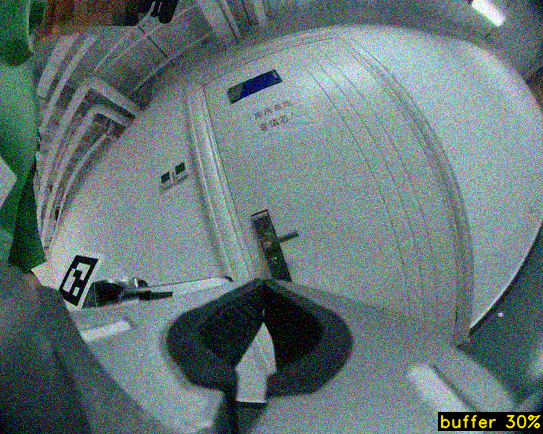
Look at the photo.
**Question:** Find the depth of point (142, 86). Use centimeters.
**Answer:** 76.2

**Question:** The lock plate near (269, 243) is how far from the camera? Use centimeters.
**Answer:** 61.5

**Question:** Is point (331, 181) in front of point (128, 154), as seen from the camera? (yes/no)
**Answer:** yes

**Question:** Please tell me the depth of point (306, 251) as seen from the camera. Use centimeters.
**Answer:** 59.9

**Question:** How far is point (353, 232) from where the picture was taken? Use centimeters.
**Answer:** 56.6

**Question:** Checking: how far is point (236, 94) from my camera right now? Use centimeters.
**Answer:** 67.5

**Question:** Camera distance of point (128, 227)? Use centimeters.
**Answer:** 73.3

